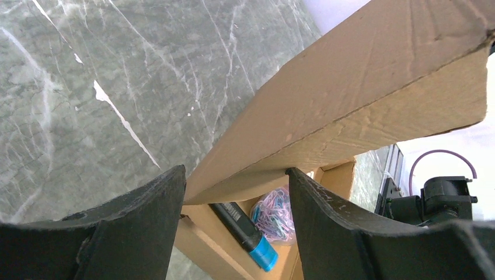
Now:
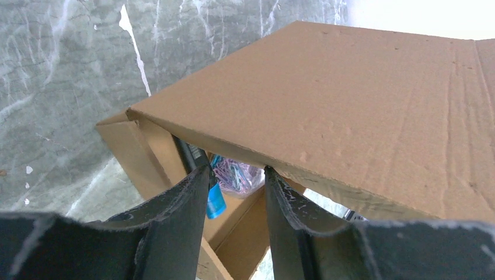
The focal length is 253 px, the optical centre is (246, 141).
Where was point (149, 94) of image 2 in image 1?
[143, 149]
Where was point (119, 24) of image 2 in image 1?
[96, 97]
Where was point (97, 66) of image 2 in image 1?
[89, 141]
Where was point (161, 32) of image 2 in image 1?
[135, 90]
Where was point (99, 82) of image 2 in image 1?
[95, 154]
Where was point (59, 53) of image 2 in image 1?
[52, 143]
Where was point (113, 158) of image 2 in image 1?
hidden
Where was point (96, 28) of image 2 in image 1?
[77, 109]
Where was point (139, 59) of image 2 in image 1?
[124, 120]
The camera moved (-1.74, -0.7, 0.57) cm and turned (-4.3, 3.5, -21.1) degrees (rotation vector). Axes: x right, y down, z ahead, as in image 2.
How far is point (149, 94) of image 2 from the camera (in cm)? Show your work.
In image 1: (143, 149)
Lens distortion: small
With the camera's turn undone = (143, 149) rotated by (4.3, -3.5, 21.1) degrees = (132, 89)
Parallax in x = 132 − 149 = -17 px
Pixels from centre = 132 − 246 = -114 px
Depth = (focal length × move right − pixels from centre × move ahead) / parallax = (253 × (-1.74) − (-114) × 0.57) / (-17) = (-440.22 − (-64.98)) / (-17) = -375.24 / (-17) = 22.1 cm
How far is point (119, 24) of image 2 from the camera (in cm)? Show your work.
In image 1: (96, 97)
Lens distortion: small
With the camera's turn undone = (96, 97) rotated by (4.3, -3.5, 21.1) degrees = (102, 18)
Parallax in x = 102 − 119 = -17 px
Pixels from centre = 102 − 246 = -144 px
Depth = (focal length × move right − pixels from centre × move ahead) / parallax = (253 × (-1.74) − (-144) × 0.57) / (-17) = (-440.22 − (-82.08)) / (-17) = -358.14 / (-17) = 21.1 cm
